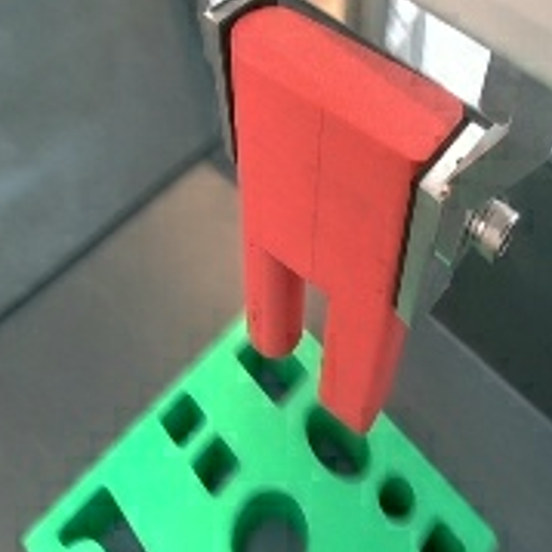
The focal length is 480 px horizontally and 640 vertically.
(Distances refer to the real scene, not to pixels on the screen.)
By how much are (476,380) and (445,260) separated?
360mm

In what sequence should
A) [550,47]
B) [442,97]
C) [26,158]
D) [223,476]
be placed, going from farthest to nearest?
1. [26,158]
2. [223,476]
3. [442,97]
4. [550,47]

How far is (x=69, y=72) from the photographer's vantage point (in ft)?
1.672

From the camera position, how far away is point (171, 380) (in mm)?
441

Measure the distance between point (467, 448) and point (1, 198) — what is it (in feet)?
1.535

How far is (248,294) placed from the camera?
6.99 inches

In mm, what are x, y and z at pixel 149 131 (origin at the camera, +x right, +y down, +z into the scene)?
(-143, -123, 561)

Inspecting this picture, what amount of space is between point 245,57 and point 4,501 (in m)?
0.384

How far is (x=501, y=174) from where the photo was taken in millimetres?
99

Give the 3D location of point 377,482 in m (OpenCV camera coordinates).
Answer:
(0.073, 0.112, 0.338)

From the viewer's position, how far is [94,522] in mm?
357

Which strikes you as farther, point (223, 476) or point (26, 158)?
point (26, 158)

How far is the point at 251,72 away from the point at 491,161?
0.200ft

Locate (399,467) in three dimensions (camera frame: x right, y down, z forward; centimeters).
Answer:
(9.0, 10.5, 34.2)

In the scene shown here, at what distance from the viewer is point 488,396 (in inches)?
16.65

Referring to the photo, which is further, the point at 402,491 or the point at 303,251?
the point at 402,491

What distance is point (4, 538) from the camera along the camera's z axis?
37.6 centimetres

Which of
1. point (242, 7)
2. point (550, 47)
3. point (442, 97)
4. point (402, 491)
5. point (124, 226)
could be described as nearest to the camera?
point (550, 47)

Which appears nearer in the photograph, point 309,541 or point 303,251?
point 303,251

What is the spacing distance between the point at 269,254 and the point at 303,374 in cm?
24.6

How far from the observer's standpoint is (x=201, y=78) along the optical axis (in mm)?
593

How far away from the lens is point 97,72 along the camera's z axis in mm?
527

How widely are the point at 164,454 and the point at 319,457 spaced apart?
0.126 meters
